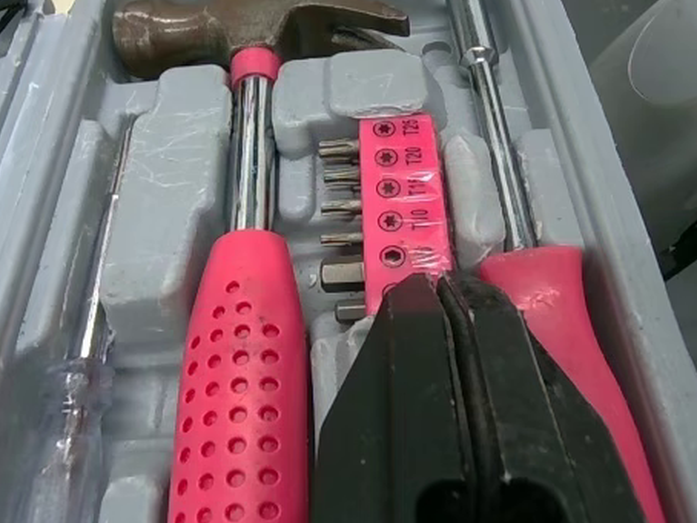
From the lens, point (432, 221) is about 111 millimeters away.
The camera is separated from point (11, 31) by 151 millimeters.
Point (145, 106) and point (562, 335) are 98 millimeters apart.
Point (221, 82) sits 134 millimeters from the camera.
